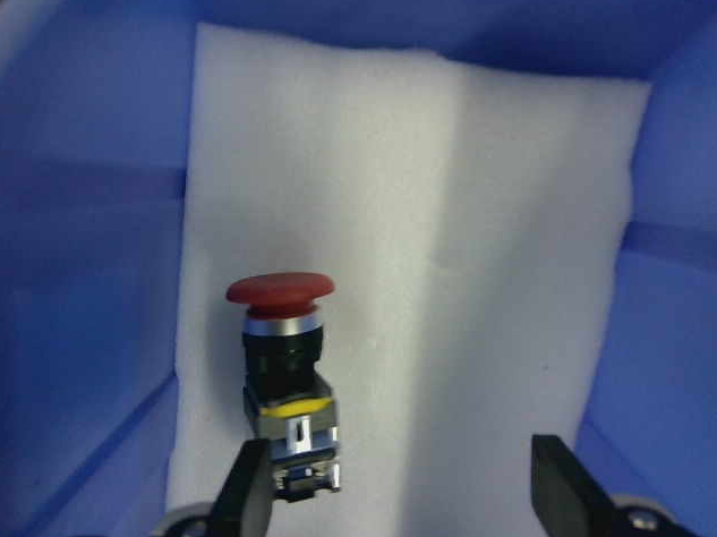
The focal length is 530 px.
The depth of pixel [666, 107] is 7.5 inches.
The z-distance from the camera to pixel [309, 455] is 7.4 inches.
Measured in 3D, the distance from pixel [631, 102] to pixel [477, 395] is 5.2 inches.
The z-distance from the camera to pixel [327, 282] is 8.1 inches.
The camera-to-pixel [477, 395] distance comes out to 8.7 inches.
